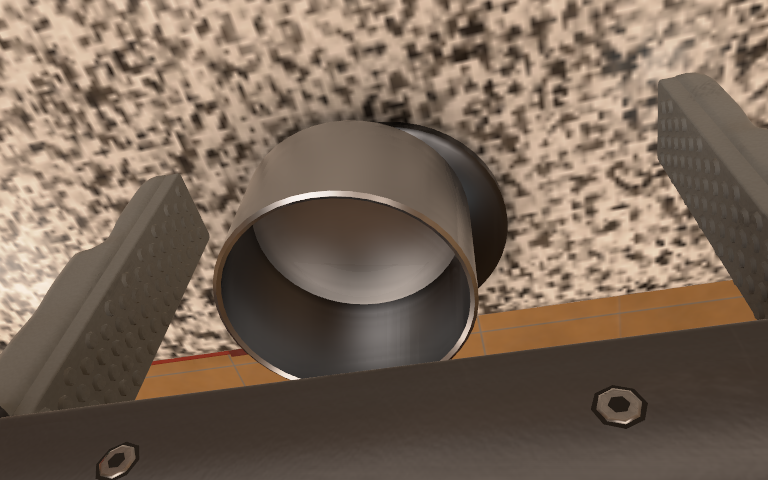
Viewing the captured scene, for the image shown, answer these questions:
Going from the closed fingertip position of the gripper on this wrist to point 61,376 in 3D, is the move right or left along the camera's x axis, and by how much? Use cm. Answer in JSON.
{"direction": "left", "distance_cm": 5.9}

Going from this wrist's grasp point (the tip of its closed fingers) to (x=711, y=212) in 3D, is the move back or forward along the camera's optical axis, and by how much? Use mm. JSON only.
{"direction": "back", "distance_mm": 37}

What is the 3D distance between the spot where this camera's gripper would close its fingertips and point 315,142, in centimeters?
13.9

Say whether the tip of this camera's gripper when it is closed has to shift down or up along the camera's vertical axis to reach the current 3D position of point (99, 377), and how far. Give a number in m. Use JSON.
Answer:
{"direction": "down", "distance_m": 0.042}

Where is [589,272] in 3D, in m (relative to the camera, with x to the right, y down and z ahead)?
(0.115, 0.018, 0.358)

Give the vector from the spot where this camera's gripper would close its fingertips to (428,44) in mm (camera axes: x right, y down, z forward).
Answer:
(13, -70, 135)

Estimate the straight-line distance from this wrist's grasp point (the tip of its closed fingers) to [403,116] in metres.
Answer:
0.162

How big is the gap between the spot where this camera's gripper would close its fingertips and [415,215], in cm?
9.8

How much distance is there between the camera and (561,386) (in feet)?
0.200

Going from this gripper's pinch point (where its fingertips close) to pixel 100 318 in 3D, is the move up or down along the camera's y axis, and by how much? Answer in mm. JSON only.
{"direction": "down", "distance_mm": 32}

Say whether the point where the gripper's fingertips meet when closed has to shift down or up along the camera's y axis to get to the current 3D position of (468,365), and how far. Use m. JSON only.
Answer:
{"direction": "down", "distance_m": 0.031}

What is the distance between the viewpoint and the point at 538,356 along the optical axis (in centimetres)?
6.5

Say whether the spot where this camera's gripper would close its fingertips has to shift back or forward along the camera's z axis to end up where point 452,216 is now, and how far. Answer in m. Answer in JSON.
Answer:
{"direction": "forward", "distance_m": 0.118}

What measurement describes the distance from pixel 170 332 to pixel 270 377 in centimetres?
120.1

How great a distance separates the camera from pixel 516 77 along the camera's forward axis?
0.965ft

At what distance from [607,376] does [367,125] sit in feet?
0.796

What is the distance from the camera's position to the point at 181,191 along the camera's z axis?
153mm

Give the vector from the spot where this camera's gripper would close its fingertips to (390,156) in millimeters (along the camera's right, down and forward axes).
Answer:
(-4, -18, 122)

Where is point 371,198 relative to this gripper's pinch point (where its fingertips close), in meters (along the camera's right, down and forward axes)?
(-0.011, 0.002, 0.094)
